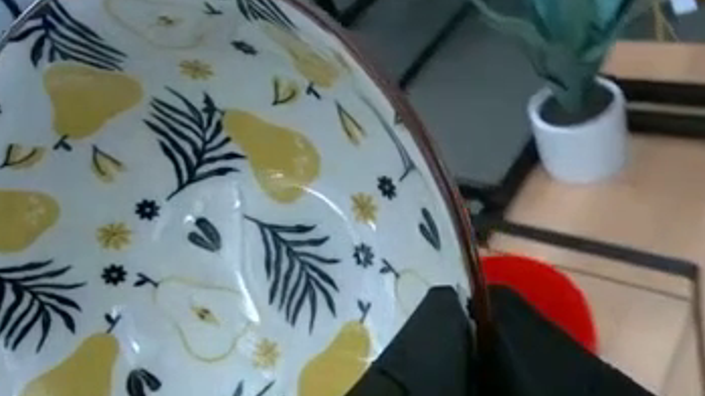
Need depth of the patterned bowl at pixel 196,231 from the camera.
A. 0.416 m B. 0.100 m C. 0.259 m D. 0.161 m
D
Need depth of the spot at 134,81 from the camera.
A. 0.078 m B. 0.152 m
B
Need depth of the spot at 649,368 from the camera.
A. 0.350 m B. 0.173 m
A
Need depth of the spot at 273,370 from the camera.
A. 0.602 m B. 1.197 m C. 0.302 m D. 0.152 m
D
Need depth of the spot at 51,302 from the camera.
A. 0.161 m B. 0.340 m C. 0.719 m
A
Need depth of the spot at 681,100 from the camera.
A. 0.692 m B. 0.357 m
A
